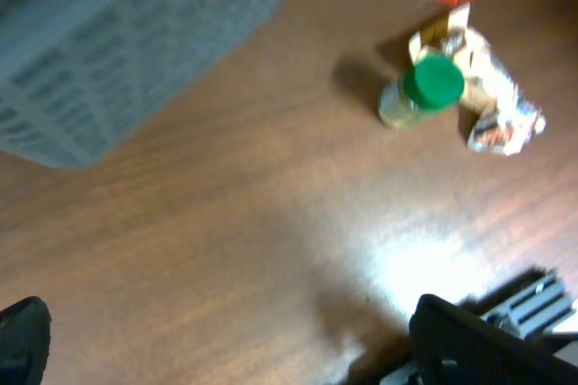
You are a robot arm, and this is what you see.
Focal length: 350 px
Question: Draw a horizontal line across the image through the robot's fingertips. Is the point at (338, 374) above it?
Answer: no

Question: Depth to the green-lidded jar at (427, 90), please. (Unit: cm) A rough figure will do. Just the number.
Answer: 39

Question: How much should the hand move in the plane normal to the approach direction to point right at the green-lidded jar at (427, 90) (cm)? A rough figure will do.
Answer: right by 21; up by 0

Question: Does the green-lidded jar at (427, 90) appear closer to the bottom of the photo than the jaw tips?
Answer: no

